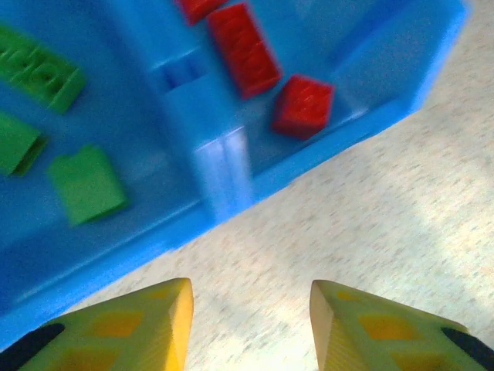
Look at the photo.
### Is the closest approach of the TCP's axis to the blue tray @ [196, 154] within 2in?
yes

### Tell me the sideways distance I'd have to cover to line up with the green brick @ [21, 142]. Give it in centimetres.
Estimate: 14.8cm left.

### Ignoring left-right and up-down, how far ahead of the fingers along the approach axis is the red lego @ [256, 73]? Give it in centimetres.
I'd say 16.7cm.

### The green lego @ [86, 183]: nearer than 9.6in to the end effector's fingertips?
yes

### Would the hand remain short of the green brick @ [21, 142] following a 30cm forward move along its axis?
no

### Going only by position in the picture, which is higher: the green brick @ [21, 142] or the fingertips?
In the picture, the green brick @ [21, 142] appears higher than the fingertips.

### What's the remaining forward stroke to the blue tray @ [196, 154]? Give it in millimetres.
Around 47mm forward.

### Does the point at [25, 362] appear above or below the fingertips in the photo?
The point at [25, 362] appears below the fingertips in the photo.

